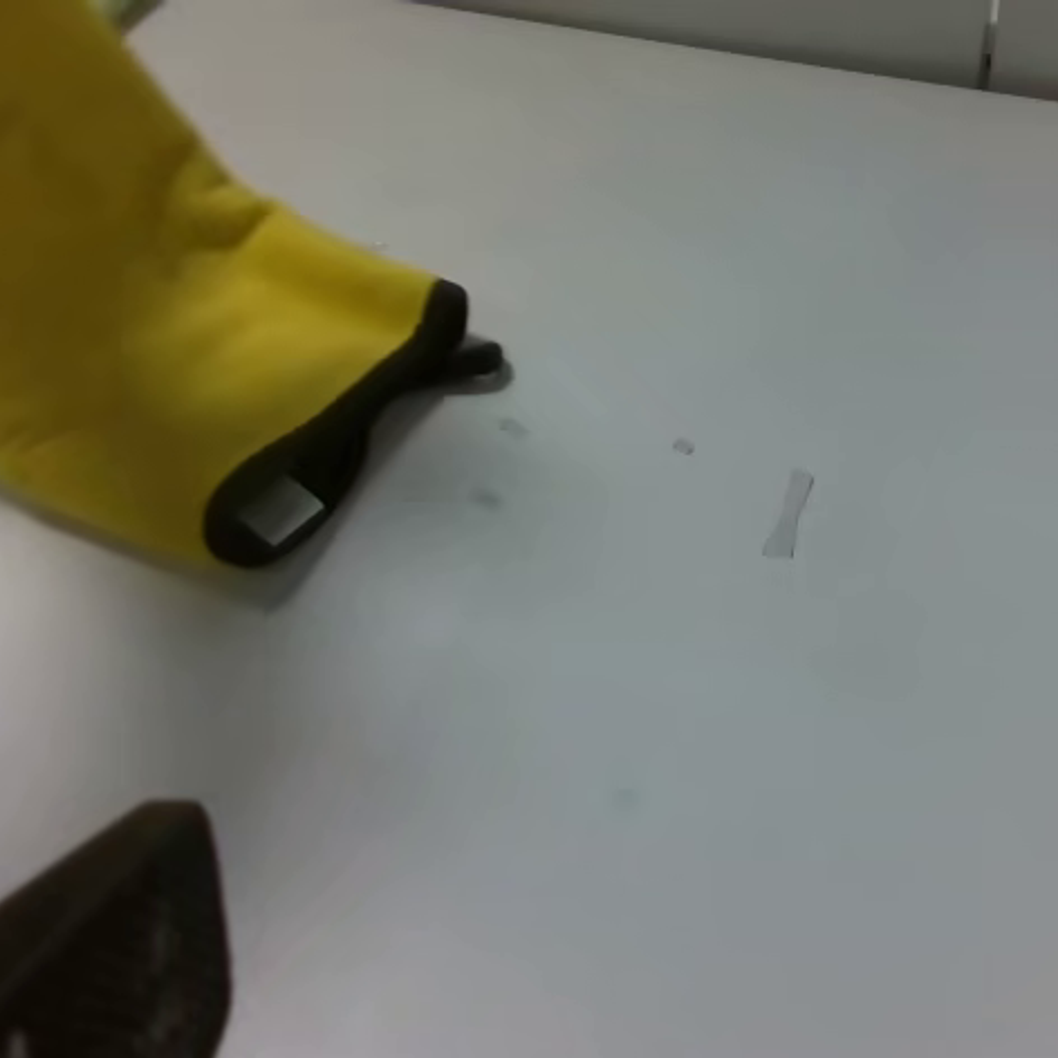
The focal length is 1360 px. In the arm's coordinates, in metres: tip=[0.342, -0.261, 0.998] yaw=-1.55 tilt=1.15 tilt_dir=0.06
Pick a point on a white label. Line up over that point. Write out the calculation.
White label: at (274, 514)
Where the gripper would land: below the image
Offset right in the image ≈ -0.157 m
Offset up in the image ≈ 0.270 m
Image right, in the arm's axes = (cos(yaw), sin(yaw)) = (cos(-1.55), sin(-1.55)) = (0.021, -1.000)
Image up, in the arm's axes = (-sin(yaw), cos(yaw)) = (1.000, 0.021)
Move = offset right × image right + offset up × image up = -0.157 × (0.021, -1.000) + 0.270 × (1.000, 0.021) = (0.267, 0.163) m
Goal = tip + move = (0.342, -0.261) + (0.267, 0.163) = (0.609, -0.098) m
Distance to move = √(0.267² + 0.163²) = 0.313 m
Lined up before moving (within 0.02 m)? 0.313 ≥ 0.02, so no
